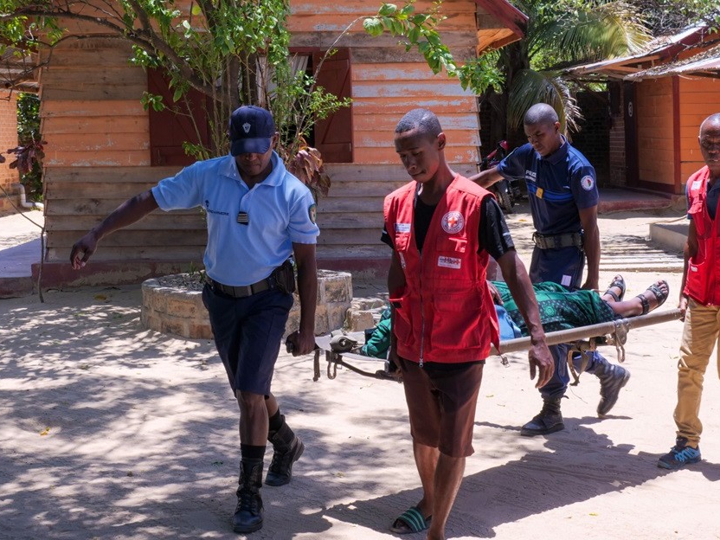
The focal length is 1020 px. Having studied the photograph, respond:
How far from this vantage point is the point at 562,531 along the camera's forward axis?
4.42 metres

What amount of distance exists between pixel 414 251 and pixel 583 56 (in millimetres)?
16899

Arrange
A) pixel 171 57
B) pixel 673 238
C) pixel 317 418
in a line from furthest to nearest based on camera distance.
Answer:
pixel 673 238 → pixel 171 57 → pixel 317 418

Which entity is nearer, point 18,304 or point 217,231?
point 217,231

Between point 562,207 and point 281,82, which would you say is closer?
point 562,207

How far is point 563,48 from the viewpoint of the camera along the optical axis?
1996 cm

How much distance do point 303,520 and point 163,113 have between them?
7206 millimetres

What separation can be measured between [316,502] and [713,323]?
2.23 m

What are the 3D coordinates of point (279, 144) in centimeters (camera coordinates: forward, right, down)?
(965, -76, -120)

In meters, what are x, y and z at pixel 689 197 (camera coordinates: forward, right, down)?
(5.36, 1.72, -0.38)

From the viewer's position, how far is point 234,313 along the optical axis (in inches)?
178

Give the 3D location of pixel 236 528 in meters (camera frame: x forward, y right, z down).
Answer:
(4.32, -0.52, 1.10)

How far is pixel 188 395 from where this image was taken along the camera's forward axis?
22.4 ft

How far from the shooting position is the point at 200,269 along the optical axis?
10755mm

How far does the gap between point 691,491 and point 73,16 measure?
267 inches

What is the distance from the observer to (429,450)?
169 inches

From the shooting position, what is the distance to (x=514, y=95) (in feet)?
62.6

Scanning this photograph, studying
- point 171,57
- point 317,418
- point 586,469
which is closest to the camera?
point 586,469

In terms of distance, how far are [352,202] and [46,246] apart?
3447 millimetres

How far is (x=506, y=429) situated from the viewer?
606cm

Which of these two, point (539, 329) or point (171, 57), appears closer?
point (539, 329)

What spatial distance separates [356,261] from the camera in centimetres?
1113

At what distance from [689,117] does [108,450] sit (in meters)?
15.8
